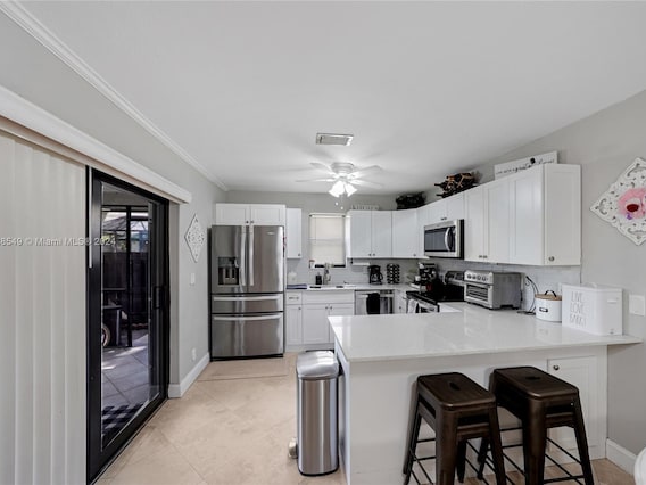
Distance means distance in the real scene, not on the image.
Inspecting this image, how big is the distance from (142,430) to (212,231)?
2.30 m

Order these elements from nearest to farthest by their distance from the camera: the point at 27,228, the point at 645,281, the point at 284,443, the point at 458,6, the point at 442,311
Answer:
the point at 458,6 < the point at 27,228 < the point at 645,281 < the point at 284,443 < the point at 442,311

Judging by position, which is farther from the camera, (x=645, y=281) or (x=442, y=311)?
(x=442, y=311)

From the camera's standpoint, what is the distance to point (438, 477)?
1451 millimetres

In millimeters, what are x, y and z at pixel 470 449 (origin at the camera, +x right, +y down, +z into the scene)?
(1021, 1423, 1989)

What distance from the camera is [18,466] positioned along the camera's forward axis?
1352 mm

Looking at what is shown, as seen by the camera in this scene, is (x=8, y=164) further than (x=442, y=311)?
No

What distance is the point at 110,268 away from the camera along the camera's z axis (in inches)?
86.4

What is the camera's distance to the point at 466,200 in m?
3.26

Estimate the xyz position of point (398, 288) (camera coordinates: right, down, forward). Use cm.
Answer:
(118, 71, 449)

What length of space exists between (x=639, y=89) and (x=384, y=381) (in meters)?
2.45

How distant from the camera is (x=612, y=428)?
1972 mm

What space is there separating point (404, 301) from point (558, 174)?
8.05ft

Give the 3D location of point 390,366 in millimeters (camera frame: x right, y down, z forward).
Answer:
(429, 772, 1826)

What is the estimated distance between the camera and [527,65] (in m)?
1.55

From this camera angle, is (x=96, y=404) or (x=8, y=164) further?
(x=96, y=404)

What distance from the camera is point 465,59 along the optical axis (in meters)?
1.51

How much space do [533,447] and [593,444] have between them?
0.94 m

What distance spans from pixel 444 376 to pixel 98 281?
7.36 ft

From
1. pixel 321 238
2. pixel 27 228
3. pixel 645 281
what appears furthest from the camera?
pixel 321 238

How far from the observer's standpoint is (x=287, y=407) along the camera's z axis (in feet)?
9.31

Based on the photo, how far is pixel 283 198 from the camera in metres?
5.07

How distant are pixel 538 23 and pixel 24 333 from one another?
2.67m
